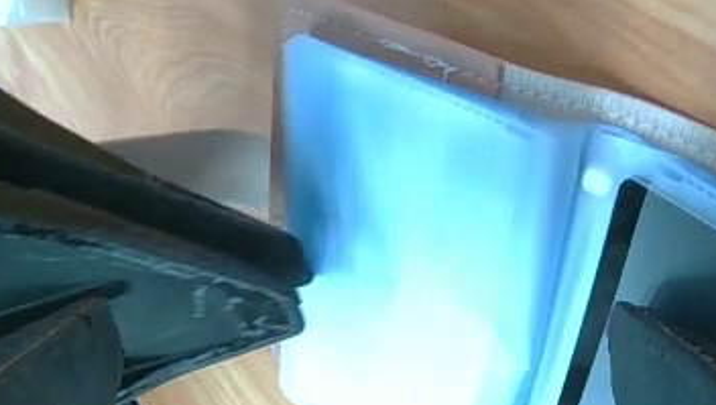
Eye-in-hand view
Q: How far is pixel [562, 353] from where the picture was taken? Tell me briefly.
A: About 16.4 cm.
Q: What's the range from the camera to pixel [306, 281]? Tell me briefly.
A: About 18.9 cm.
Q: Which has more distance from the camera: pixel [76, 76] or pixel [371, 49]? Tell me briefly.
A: Farther: pixel [76, 76]
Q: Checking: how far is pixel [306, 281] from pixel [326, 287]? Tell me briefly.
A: Around 1.1 cm, point to point.
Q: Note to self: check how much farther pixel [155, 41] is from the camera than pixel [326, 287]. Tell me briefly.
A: Close to 10.3 cm.
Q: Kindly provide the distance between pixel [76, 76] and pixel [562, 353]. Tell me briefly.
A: Roughly 27.5 cm.
